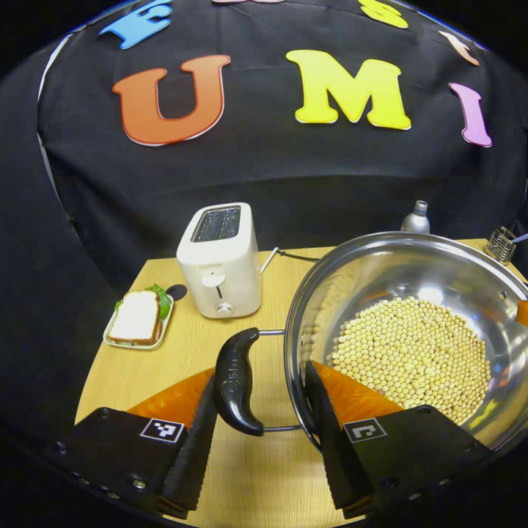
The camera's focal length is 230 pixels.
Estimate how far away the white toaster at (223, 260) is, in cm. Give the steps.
Actual span: about 11.8 cm
Opposite edges: (180, 266), (256, 257)
Apparent span = sqrt((256 - 180)^2 + (266 - 257)^2) = 77 px
Distance = focal length * actual span / apparent span = 230 * 11.8 / 77 = 35.2 cm
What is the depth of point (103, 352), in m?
0.346
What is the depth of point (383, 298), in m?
0.223
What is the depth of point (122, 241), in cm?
61.0
